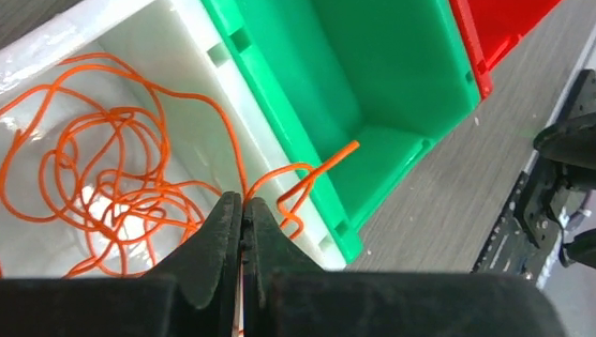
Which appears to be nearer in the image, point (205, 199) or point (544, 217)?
point (205, 199)

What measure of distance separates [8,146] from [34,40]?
0.272 ft

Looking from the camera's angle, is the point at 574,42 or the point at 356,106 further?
the point at 574,42

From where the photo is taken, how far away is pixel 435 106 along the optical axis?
0.265 meters

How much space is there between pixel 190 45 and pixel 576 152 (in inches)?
5.51

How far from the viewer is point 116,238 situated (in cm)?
19.5

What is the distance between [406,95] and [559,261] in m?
0.387

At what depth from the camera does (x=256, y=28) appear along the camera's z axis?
24.7cm

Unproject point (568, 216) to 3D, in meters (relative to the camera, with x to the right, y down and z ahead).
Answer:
(0.294, 0.052, 0.543)

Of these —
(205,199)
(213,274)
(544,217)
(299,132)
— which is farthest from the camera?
(544,217)

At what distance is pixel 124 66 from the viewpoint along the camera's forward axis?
18.6cm

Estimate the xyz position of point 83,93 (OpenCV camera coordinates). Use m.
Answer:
(-0.093, -0.032, 0.189)

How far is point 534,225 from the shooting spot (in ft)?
1.586

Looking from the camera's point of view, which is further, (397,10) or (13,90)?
(397,10)

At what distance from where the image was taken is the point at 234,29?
0.150 m

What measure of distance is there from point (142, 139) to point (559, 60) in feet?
1.517

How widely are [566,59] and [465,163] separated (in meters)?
0.209

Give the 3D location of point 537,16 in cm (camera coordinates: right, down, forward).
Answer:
(15.6, -10.0, 31.7)

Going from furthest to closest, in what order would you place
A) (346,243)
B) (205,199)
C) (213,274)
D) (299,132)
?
(205,199), (346,243), (299,132), (213,274)

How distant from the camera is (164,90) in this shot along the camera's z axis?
0.179 meters

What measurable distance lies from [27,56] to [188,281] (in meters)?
0.078

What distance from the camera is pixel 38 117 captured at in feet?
0.589

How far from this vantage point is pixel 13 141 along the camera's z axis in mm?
175
